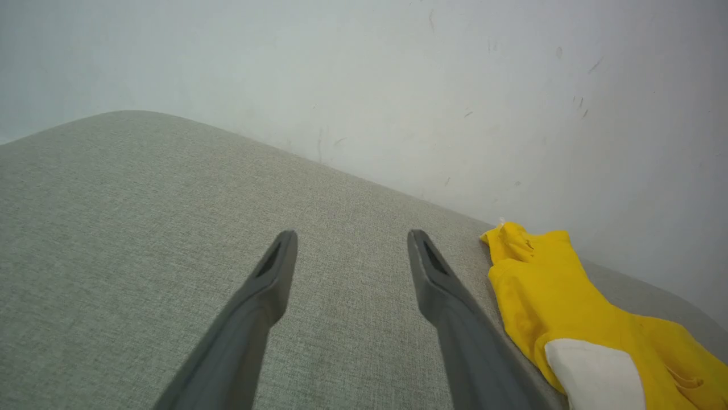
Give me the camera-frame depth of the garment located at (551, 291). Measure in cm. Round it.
About 24 centimetres from the camera.
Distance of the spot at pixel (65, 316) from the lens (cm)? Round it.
It's 15 centimetres away.
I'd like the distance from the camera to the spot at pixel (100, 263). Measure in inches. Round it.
It's about 7 inches away.
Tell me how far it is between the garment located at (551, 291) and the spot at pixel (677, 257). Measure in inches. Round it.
25 inches or so.
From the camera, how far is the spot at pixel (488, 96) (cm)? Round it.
It's 47 centimetres away.
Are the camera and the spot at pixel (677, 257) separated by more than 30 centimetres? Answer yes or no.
yes
